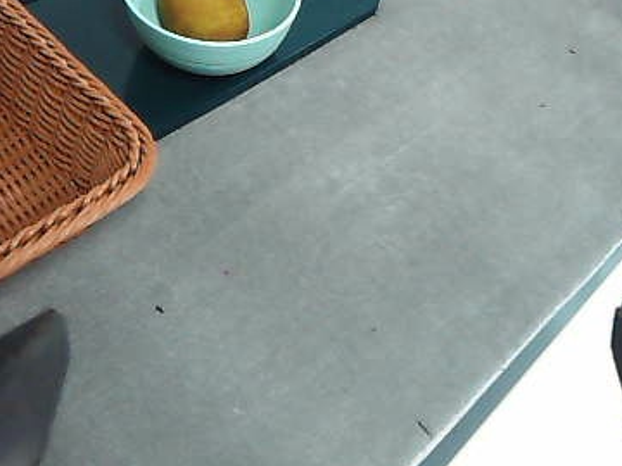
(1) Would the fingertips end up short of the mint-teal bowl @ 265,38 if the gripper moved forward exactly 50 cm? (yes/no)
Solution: no
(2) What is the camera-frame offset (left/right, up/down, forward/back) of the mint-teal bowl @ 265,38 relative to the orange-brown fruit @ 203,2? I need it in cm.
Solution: 4.3 cm right, 2.5 cm down and 0.8 cm back
